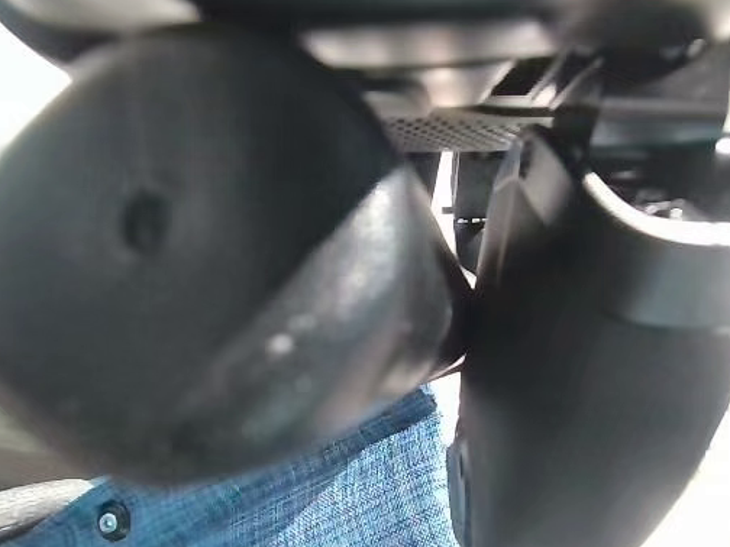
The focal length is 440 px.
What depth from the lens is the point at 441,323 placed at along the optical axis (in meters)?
0.071

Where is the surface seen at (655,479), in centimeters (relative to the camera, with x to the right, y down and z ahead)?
(4.3, 3.1, 6.3)

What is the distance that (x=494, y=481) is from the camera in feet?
0.243

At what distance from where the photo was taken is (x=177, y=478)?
0.063 m

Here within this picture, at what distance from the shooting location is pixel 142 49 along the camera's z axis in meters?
0.051

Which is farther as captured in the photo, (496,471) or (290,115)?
(496,471)

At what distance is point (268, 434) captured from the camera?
0.061 m

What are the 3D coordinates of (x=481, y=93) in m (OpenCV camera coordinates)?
(0.017, -0.026, 0.063)

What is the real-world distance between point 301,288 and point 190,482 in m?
0.035

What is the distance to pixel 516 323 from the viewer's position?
0.063 m

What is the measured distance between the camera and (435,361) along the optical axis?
0.245ft

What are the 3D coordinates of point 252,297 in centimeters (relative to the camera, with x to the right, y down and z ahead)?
(-1.5, 0.3, 5.8)

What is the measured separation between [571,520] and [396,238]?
0.055 metres

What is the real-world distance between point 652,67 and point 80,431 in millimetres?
85

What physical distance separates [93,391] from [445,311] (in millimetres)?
51

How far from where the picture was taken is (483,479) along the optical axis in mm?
76

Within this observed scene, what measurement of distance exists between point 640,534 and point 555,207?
0.058 m

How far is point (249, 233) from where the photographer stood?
0.175 feet

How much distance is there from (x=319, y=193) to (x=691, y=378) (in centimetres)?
5.4
